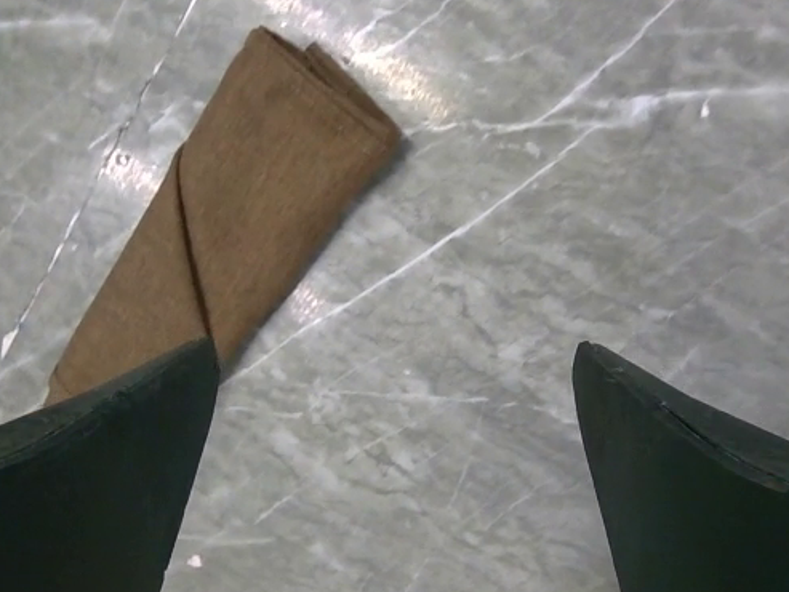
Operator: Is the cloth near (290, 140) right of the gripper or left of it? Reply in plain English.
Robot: Left, judging by the image.
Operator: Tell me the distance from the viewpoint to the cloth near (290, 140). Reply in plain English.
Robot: 31.3 cm, roughly.
